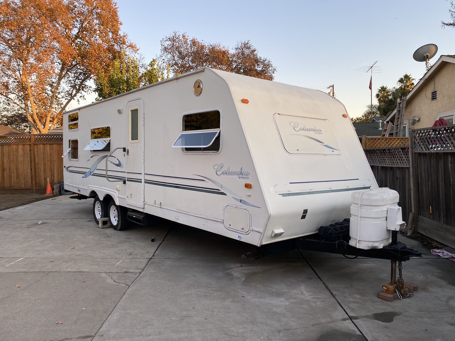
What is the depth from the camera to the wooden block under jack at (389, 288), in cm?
396.3
